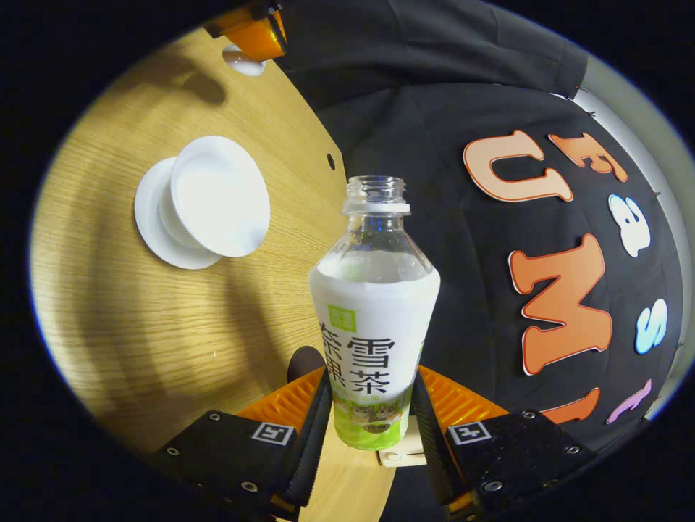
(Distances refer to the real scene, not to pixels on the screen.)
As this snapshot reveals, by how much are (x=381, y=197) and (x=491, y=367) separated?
1.778 ft

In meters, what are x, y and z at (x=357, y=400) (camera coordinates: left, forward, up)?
(-0.003, 0.097, -0.079)

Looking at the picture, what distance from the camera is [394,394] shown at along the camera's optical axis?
95 millimetres

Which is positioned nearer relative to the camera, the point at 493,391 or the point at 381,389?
the point at 381,389

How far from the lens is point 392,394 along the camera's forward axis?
94mm

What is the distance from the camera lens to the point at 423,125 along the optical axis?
1.594ft

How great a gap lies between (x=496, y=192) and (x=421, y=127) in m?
0.27

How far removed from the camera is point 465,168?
0.49 meters

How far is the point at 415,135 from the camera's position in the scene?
0.50 metres

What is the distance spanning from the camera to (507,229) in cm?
45.1

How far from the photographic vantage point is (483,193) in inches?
18.82

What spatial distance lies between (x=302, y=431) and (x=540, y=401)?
2.056 ft

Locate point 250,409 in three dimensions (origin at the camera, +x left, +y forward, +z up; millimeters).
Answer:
(50, 84, -81)

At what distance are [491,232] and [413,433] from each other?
1.731 ft

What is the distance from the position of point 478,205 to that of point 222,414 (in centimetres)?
60.3

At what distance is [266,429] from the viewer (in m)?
0.06

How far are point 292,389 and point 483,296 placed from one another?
48.6cm

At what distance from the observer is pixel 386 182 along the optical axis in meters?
0.09

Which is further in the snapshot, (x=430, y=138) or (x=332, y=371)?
(x=430, y=138)

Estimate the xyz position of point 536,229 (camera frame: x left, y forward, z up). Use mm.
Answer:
(-453, 418, 92)

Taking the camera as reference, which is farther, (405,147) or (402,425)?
(405,147)
